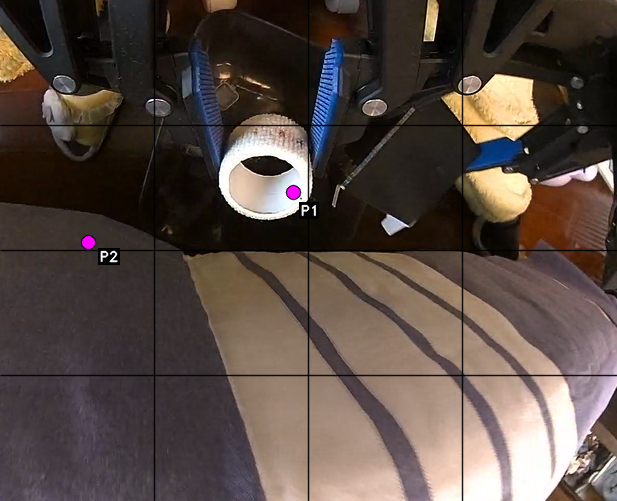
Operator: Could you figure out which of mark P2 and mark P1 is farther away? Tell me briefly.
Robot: That's mark P2.
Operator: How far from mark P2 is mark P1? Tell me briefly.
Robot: About 12.4 centimeters apart.
